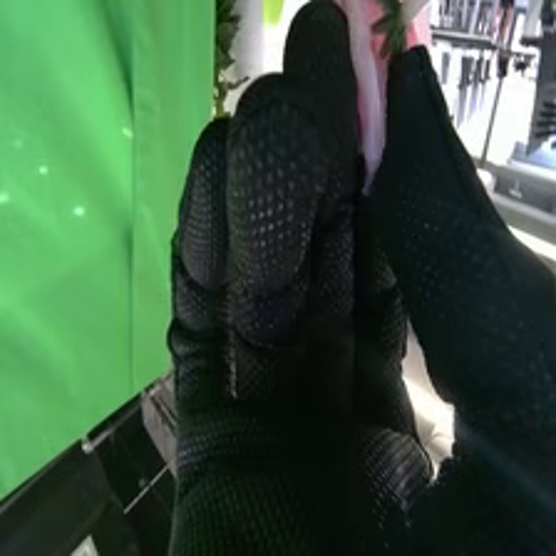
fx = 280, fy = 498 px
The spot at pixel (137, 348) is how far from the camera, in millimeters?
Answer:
I'd estimate 1203 millimeters.
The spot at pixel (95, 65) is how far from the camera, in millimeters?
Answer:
I'd estimate 906 millimeters.
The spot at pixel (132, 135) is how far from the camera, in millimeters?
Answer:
I'd estimate 1051 millimeters.
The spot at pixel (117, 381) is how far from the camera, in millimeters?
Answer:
I'd estimate 1146 millimeters.
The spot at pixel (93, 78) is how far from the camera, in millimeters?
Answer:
I'd estimate 906 millimeters.
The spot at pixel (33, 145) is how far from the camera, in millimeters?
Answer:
I'd estimate 796 millimeters.
